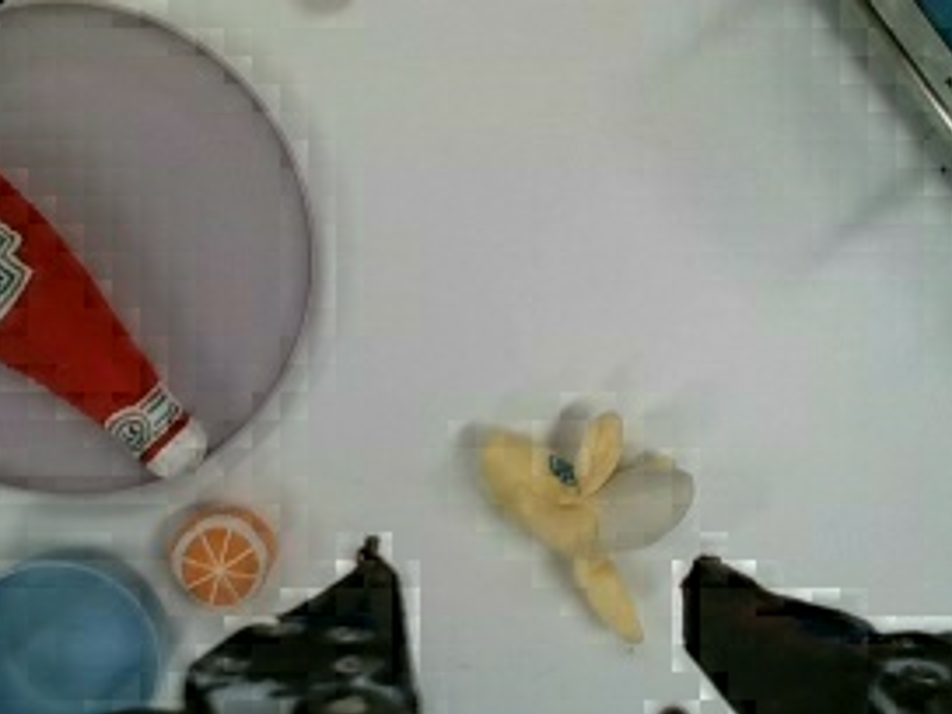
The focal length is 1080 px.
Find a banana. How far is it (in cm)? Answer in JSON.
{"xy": [579, 502], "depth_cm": 56.8}
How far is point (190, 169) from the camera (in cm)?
57.7
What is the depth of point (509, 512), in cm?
57.1
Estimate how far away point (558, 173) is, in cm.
58.2
